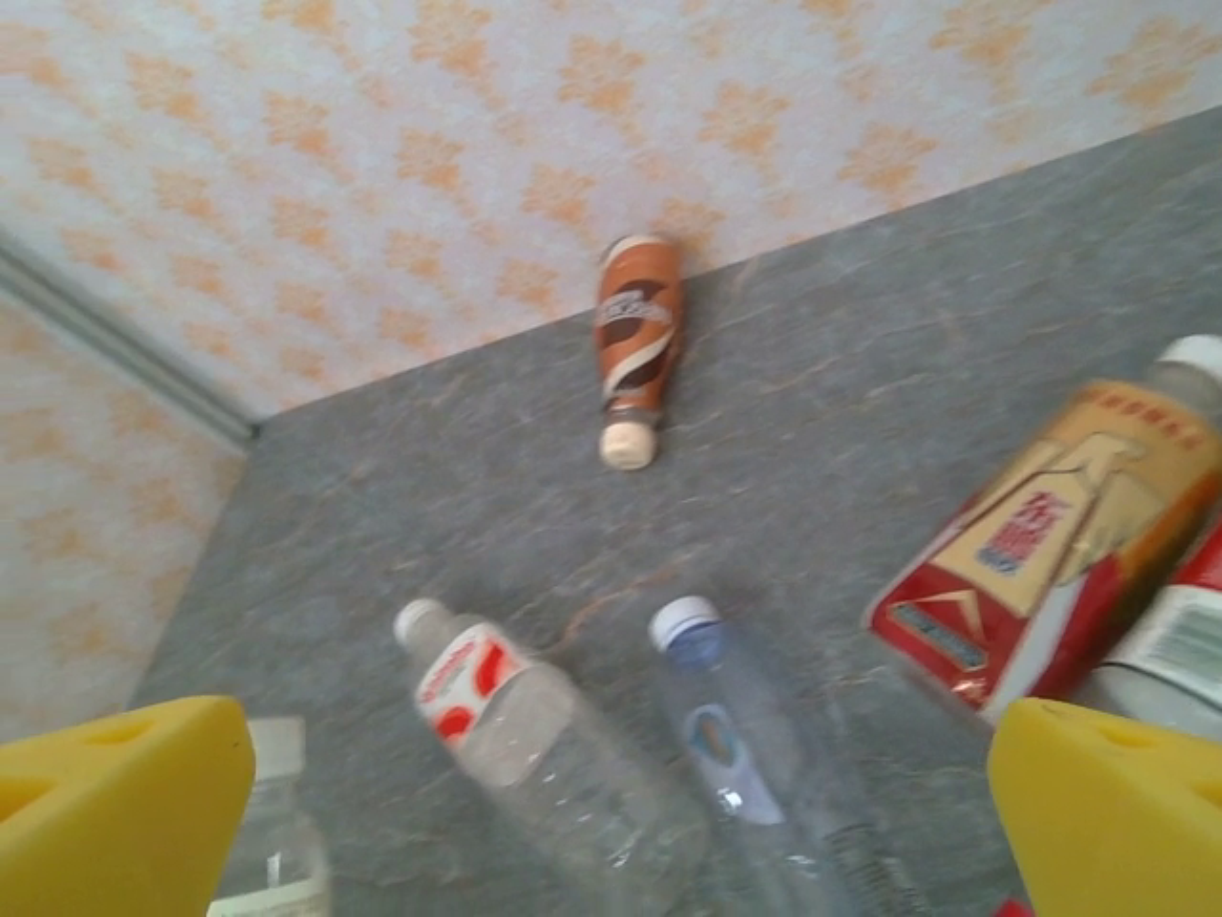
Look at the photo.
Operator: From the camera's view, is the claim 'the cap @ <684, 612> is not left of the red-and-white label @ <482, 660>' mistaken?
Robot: no
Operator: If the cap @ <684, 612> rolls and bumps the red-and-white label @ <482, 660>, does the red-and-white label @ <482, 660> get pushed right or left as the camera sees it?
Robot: left
